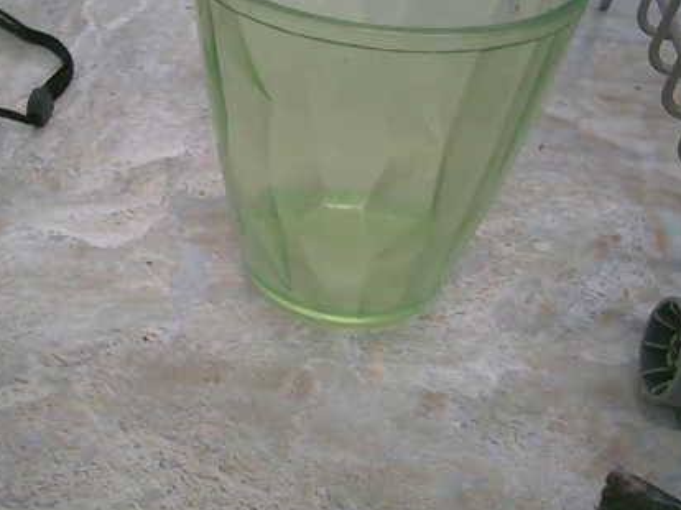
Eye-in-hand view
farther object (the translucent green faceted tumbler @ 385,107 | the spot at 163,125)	the spot at 163,125
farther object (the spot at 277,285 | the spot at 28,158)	the spot at 28,158
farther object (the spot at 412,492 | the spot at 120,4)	the spot at 120,4
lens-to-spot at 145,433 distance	15.0 cm
